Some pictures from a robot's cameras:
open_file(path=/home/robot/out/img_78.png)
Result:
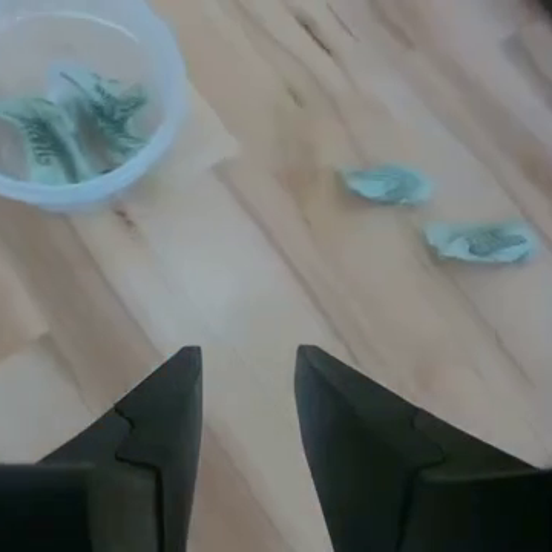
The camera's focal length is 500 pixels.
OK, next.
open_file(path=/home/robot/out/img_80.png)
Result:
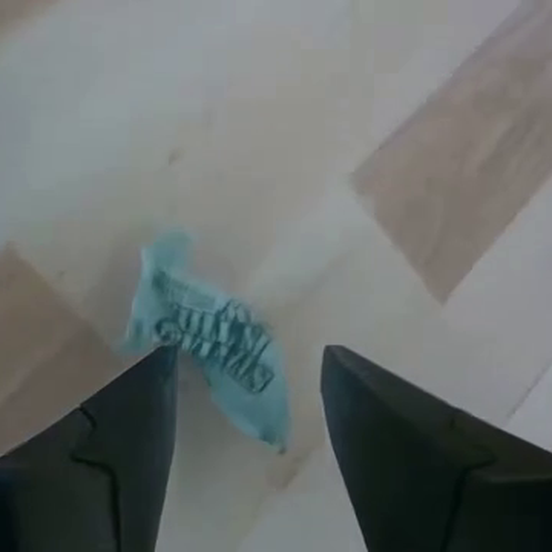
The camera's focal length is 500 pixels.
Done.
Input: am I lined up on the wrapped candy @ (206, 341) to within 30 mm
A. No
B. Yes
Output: B
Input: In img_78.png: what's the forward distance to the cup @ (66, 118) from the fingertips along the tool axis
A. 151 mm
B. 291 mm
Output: A
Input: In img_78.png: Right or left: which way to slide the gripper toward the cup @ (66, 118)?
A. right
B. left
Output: B
